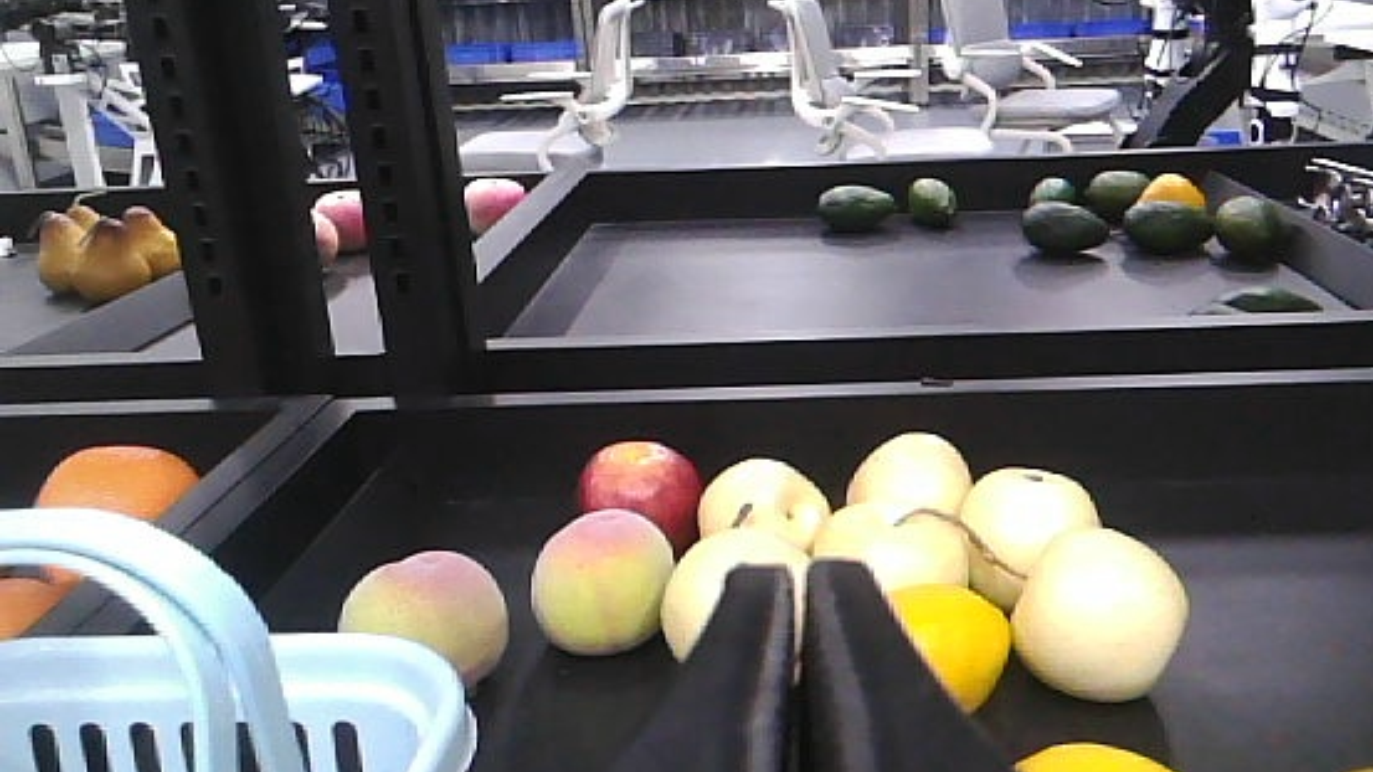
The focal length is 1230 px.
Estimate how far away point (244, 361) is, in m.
0.86
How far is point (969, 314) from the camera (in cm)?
116.3
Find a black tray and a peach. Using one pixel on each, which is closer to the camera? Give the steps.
Black tray: at (1371, 532), depth: about 74.3 cm
Peach: at (433, 596), depth: about 59.9 cm
Comparison: 59.9 < 74.3
Answer: peach
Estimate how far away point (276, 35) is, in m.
0.85
